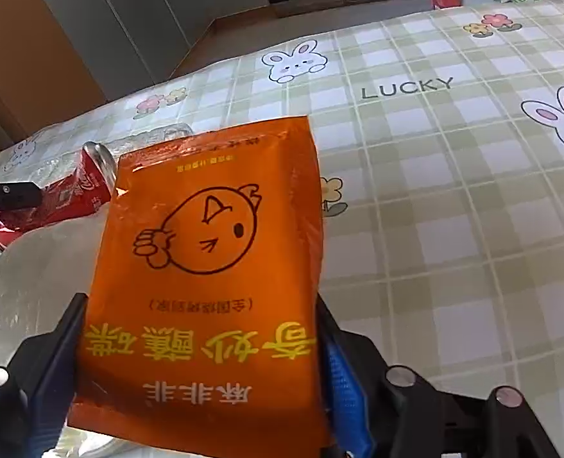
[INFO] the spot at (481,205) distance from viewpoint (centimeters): 24
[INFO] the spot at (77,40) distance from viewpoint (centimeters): 103
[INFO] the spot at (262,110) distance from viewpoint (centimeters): 39
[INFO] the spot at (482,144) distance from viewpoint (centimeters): 28
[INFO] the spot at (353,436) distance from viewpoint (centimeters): 8
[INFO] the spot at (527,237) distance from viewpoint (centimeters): 22
